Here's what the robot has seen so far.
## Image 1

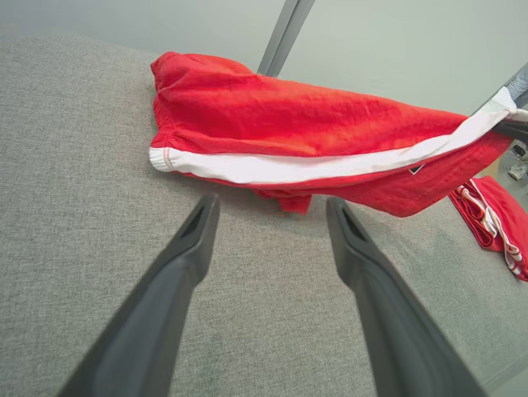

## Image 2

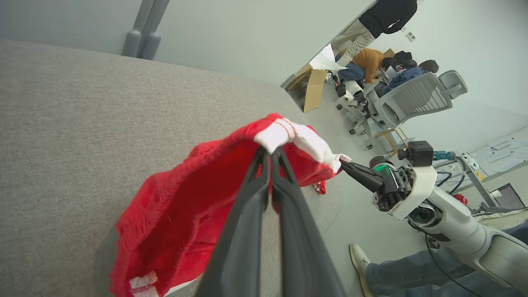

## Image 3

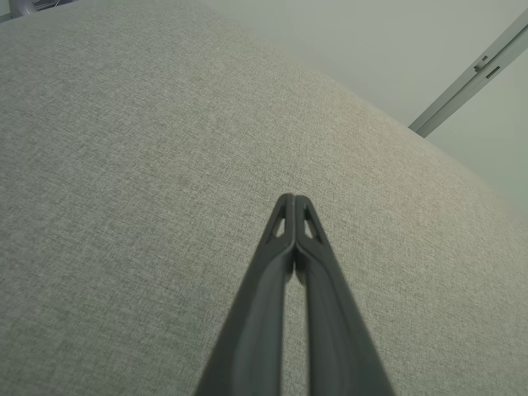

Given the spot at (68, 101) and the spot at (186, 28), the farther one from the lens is the spot at (186, 28).
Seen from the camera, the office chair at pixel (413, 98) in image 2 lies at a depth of 174.4 cm.
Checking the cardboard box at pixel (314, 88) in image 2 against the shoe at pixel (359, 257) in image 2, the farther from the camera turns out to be the cardboard box.
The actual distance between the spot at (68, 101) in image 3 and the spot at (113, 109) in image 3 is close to 2.6 cm.
